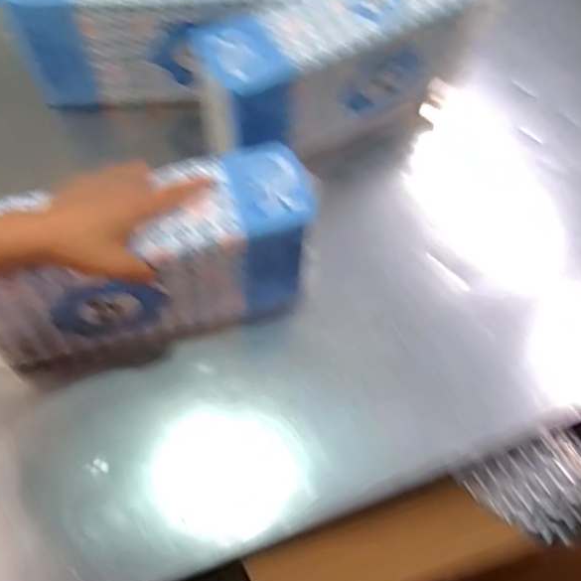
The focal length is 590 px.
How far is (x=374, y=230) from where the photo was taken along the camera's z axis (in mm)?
674

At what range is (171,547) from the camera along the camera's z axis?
1.796 ft

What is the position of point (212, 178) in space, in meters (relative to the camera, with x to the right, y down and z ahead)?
(-0.071, -0.101, 0.529)

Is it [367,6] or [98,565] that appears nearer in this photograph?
[98,565]

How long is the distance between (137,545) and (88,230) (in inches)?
11.73

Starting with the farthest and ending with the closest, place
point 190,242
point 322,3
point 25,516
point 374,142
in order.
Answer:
point 374,142 > point 322,3 > point 25,516 > point 190,242

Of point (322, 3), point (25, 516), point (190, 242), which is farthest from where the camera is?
point (322, 3)

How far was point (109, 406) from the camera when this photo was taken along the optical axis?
0.614 meters

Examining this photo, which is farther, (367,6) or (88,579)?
(367,6)

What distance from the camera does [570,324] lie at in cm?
70.6

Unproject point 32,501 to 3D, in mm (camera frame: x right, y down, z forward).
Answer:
(-246, 200, 561)

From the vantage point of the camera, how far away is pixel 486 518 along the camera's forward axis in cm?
55.0

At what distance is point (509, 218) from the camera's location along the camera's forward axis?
77.1cm

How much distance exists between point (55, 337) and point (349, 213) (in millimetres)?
339

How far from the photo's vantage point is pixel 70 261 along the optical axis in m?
0.449

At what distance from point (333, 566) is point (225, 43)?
515 millimetres

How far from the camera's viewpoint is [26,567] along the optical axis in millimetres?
537

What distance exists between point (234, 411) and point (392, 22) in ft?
1.490

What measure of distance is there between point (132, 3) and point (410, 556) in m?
0.623

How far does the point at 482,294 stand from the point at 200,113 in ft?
1.354

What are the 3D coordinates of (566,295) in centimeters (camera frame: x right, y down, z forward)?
(33.6, 0.6, 73.0)

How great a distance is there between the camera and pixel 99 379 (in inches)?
24.56
